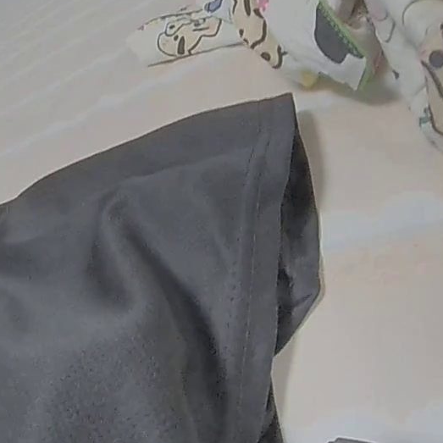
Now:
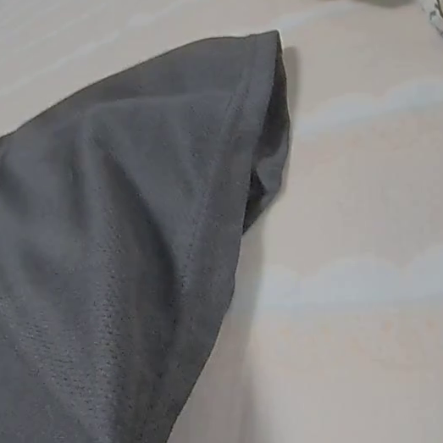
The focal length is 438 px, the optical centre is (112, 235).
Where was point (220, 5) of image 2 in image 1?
[192, 90]
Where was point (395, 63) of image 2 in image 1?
[383, 176]
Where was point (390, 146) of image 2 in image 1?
[383, 279]
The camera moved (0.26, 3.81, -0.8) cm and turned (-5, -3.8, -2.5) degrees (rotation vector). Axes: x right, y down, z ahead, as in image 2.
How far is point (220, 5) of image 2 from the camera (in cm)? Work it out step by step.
Match in image 1: (192, 90)
Lens distortion: too large to triangulate
Estimated depth ≈ 25.8 cm
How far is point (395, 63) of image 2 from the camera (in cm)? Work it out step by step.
Match in image 1: (383, 176)
Lens distortion: too large to triangulate
Estimated depth ≈ 15.2 cm
